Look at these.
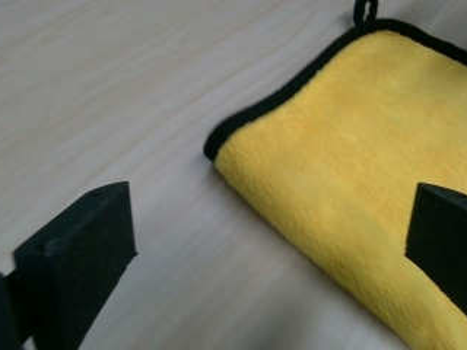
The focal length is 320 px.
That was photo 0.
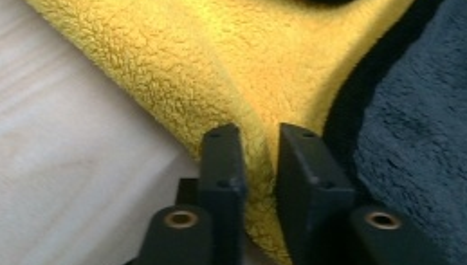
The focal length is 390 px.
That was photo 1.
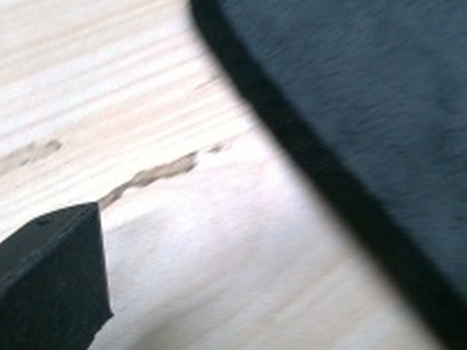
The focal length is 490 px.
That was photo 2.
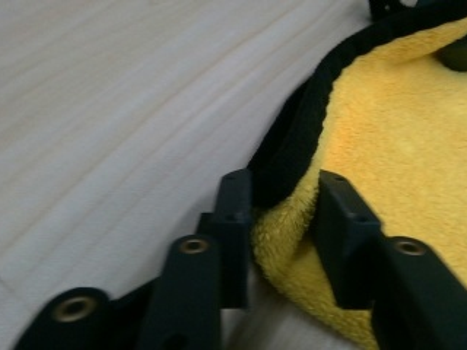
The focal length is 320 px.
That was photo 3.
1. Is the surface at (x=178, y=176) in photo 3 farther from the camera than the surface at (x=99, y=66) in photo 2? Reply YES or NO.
NO
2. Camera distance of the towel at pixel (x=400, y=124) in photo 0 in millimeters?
Approximately 190 mm
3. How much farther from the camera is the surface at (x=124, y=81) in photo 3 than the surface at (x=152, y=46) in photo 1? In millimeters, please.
41 mm
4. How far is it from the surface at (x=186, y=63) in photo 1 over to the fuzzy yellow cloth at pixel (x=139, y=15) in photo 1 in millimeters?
Approximately 20 mm
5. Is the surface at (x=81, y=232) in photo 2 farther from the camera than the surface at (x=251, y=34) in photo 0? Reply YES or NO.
NO
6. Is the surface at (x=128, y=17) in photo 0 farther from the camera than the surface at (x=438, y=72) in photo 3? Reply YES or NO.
YES
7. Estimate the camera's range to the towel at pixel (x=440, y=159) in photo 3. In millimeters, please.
Approximately 113 mm
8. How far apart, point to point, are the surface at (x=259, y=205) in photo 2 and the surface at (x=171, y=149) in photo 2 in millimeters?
Approximately 29 mm
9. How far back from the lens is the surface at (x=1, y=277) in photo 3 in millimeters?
Approximately 103 mm
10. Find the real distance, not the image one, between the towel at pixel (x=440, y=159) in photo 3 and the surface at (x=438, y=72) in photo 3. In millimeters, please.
Approximately 59 mm
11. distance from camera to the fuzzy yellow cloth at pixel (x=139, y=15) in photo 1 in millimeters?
Approximately 106 mm
